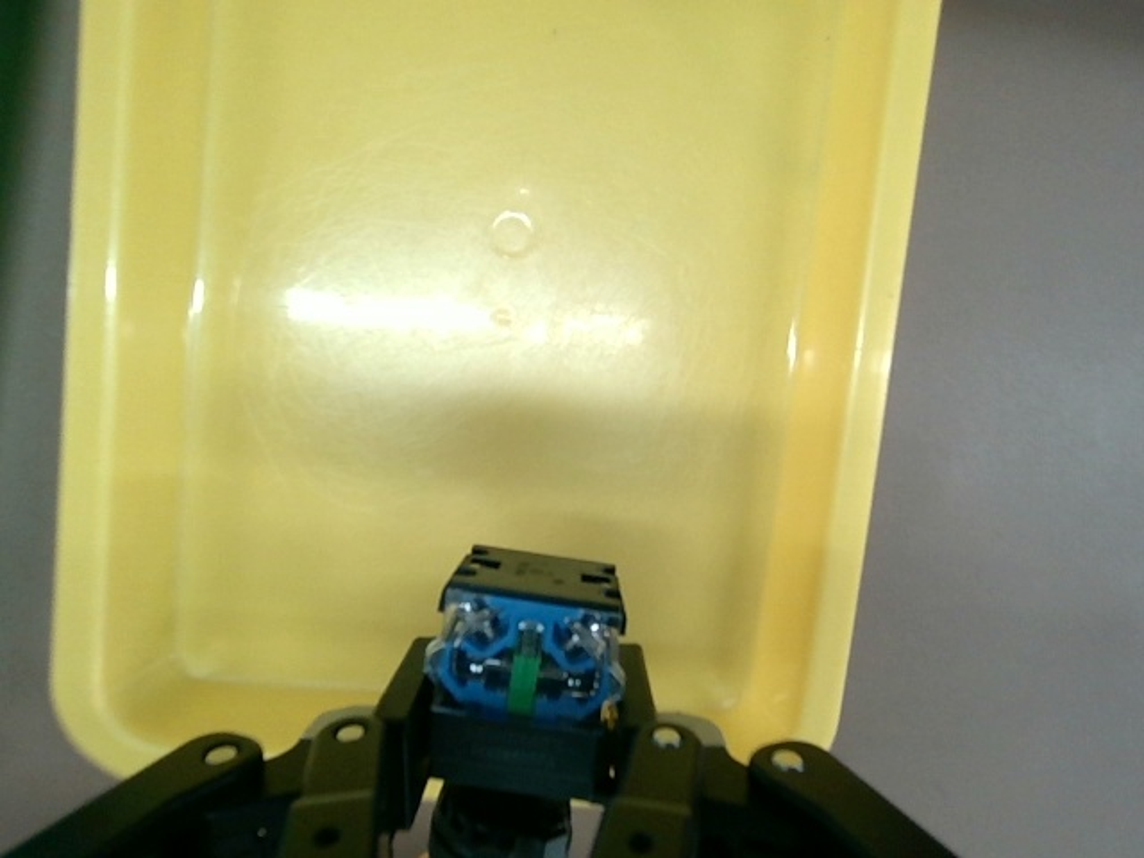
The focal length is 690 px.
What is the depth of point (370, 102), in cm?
23.9
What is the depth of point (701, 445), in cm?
25.9
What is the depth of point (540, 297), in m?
0.249
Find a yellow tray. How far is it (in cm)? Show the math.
Pixel: (438, 277)
Edge pixels: (67, 386), (885, 386)
Span in the image = 885 − 67 = 818 px
Actual span ≈ 26.3 cm
Distance from the camera = focal length × actual span ÷ span in the image = 690 × 26.3 ÷ 818 = 22.2 cm
